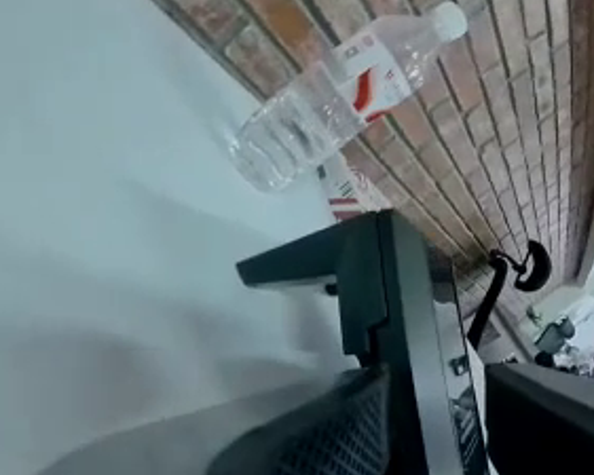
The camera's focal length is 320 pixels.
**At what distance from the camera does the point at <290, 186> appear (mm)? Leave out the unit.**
359

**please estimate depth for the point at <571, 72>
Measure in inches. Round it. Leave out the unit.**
18

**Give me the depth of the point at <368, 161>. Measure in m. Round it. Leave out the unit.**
0.57

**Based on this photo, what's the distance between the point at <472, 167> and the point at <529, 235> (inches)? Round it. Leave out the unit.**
26

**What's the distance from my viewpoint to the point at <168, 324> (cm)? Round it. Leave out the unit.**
15

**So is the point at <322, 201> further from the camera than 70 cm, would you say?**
Nope

